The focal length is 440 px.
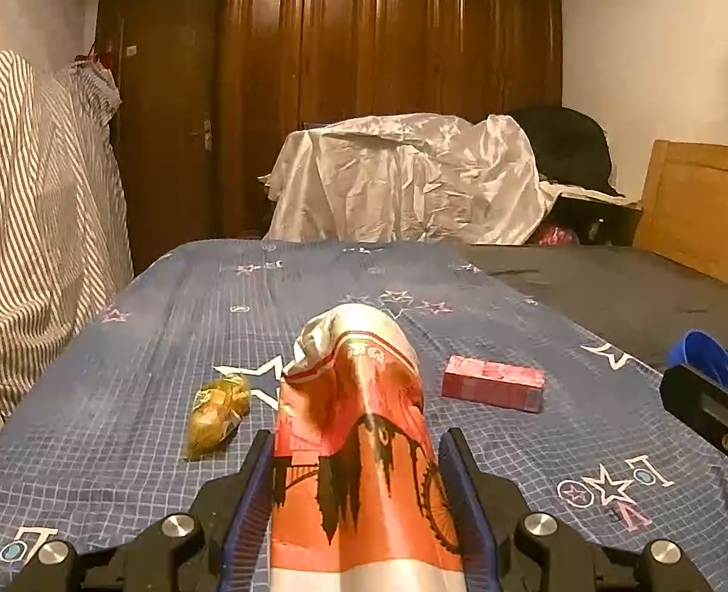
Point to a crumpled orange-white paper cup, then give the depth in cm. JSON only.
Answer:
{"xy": [358, 481], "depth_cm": 8.6}

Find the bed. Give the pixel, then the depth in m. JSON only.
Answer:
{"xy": [131, 424], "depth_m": 0.414}

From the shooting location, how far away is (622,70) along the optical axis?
1706 mm

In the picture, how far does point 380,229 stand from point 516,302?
0.85 m

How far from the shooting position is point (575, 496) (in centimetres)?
34.3

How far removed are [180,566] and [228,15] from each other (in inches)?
93.16

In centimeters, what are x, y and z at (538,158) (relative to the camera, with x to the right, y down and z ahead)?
(76.2, -61.7, 174.6)

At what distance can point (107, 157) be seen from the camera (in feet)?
6.33

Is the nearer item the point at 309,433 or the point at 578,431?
the point at 309,433

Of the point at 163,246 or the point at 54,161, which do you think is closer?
the point at 54,161

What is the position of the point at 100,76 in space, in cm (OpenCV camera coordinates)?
(-149.4, -131.4, 194.0)

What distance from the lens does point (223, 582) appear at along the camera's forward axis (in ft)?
0.20

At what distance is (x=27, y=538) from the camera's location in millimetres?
232

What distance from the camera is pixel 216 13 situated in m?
2.15

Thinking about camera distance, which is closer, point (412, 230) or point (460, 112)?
point (412, 230)

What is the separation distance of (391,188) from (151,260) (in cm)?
166.8

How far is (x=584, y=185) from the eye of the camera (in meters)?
1.71

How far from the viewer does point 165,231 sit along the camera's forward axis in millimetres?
2484

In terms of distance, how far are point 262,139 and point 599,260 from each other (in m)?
1.60
